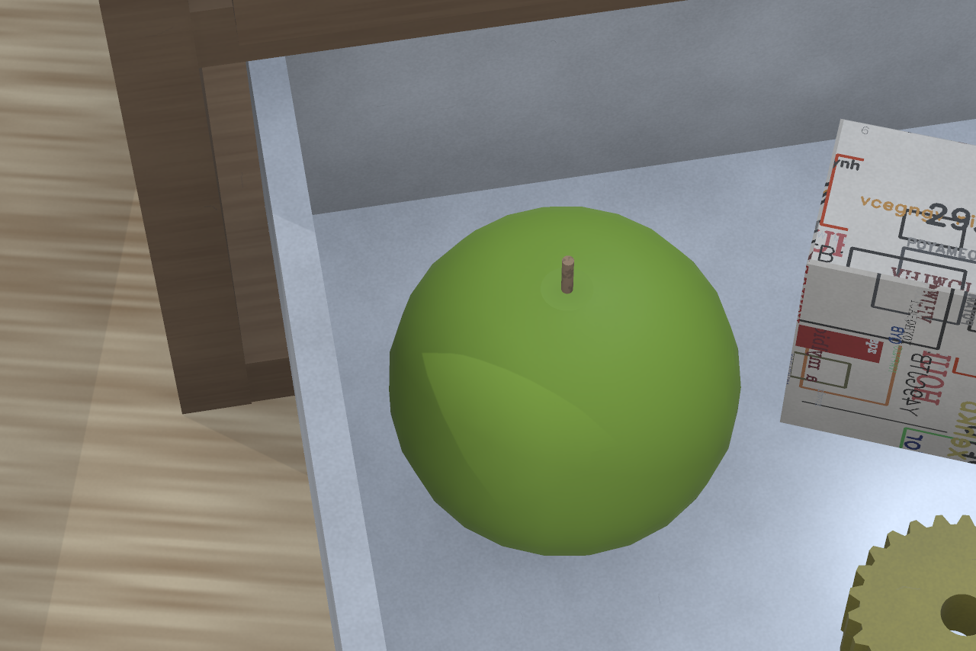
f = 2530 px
What's the distance from my viewpoint to the point at <130, 387>?
62.4 cm
What distance separates the point at <633, 346> from the point at <923, 120>?
15.2 cm
What's the distance from my viewpoint to the point at <923, 120>?
64.0 cm
Quick one: depth of the point at <133, 338>?
63.2 cm
what's the real distance the point at <130, 387> to the point at <292, 527>
5.8 cm
what depth is the point at <403, 408> at
54.1 cm
